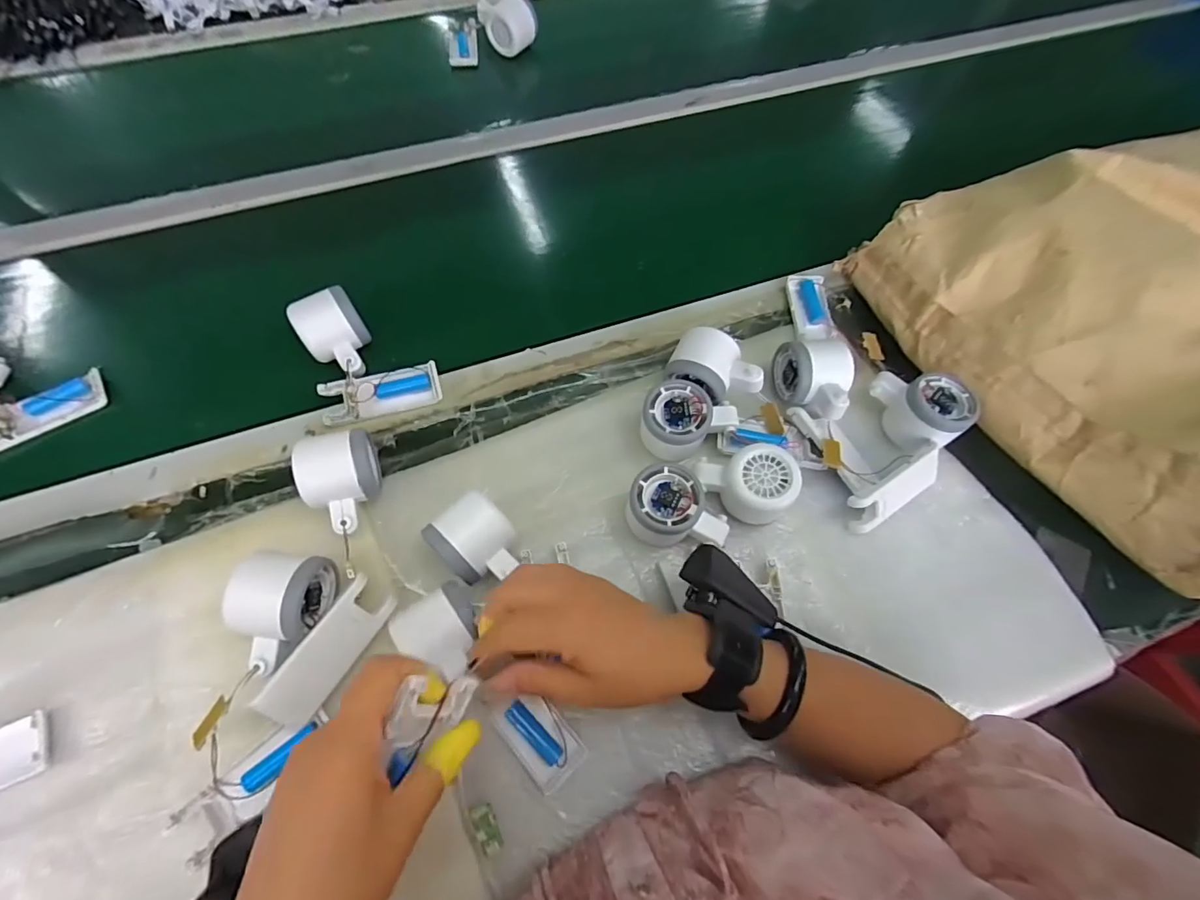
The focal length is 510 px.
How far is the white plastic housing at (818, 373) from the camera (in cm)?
46.8
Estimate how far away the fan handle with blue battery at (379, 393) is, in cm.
47.5
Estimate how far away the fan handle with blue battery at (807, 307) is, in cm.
53.1
